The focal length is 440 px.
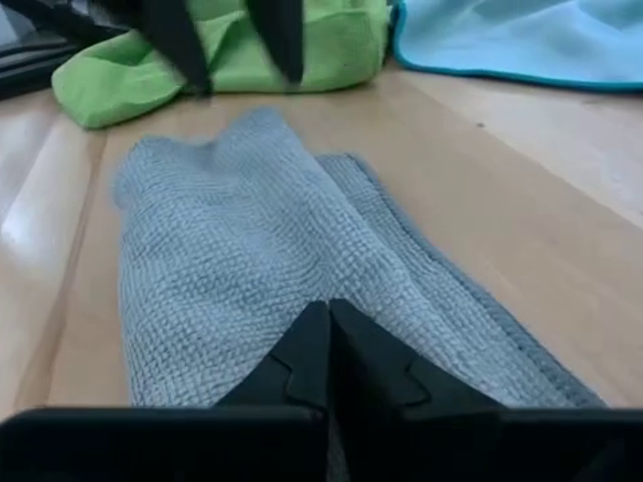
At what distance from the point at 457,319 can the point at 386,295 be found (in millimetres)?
21

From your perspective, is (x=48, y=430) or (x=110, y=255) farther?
(x=110, y=255)

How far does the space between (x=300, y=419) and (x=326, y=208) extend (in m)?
0.118

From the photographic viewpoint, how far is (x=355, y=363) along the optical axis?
7.8 centimetres

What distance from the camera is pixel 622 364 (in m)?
0.115

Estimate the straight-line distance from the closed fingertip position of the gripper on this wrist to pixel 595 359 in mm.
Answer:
71

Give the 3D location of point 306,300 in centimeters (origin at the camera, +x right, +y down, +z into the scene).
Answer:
(-0.5, 1.7, 12.7)

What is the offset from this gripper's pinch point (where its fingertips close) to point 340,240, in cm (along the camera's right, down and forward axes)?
(0.5, -1.9, 2.8)

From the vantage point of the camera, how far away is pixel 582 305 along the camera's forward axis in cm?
13.1

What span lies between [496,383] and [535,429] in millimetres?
74

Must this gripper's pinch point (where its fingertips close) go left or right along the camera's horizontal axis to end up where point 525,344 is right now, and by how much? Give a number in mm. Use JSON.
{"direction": "right", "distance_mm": 52}

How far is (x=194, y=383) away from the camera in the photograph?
104mm

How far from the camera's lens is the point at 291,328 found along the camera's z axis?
0.087 metres

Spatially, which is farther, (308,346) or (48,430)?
(308,346)

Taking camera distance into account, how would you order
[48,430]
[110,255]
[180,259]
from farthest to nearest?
[110,255] > [180,259] > [48,430]

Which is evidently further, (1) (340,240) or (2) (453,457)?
(1) (340,240)

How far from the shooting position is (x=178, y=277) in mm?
131

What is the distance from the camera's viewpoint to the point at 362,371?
0.245 ft

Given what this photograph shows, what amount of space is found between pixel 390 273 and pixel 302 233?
0.036 meters

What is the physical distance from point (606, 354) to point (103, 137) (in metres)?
0.271

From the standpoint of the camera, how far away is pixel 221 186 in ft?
0.586

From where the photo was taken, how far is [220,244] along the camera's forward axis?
0.142 m

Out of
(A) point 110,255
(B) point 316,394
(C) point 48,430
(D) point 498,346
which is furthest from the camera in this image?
(A) point 110,255

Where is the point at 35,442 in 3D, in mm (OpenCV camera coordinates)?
(-23, 17, 33)

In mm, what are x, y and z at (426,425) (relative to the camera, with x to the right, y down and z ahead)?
(12, 21, 51)

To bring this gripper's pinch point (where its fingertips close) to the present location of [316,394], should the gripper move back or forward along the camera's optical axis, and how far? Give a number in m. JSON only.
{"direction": "back", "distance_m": 0.048}
